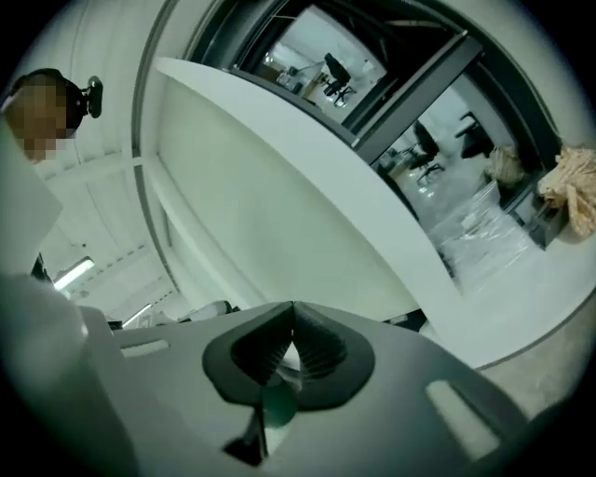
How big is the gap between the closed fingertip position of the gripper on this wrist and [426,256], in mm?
240

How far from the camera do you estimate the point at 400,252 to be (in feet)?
0.69

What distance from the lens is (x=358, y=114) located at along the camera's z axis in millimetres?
798

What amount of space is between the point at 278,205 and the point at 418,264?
0.43 meters

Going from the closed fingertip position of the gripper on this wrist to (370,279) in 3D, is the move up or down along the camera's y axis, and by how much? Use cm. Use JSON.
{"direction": "down", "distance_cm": 10.7}

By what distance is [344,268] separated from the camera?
0.47 m

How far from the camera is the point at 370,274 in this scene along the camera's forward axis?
435 mm

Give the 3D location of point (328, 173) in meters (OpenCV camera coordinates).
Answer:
(0.052, -0.099, 0.218)

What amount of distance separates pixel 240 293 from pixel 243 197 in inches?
21.69

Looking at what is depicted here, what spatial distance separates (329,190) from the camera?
0.757ft

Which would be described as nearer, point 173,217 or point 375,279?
point 375,279

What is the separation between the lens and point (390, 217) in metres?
0.20

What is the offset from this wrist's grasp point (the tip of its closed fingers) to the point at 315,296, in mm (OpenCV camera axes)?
(87, 223, 475)

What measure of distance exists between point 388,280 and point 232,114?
2.159 ft

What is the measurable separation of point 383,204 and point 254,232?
20.20 inches

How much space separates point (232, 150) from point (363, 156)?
491 millimetres

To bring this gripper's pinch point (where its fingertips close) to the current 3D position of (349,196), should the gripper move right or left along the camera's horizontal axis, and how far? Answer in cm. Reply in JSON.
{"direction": "right", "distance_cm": 9.3}

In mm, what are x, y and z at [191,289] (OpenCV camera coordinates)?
(-1683, 884, 1838)

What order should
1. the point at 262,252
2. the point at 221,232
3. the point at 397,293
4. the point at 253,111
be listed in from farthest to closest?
the point at 221,232, the point at 262,252, the point at 397,293, the point at 253,111

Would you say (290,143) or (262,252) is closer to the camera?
(290,143)

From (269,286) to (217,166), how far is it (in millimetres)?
654

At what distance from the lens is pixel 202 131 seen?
0.51 m

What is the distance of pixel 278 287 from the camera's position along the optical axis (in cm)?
68.4

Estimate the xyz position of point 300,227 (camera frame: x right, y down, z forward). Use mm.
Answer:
(11, -21, 482)

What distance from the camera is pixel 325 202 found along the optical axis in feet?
1.36

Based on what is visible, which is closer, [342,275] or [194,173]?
[342,275]

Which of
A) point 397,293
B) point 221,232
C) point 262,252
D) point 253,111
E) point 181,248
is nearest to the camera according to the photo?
point 253,111
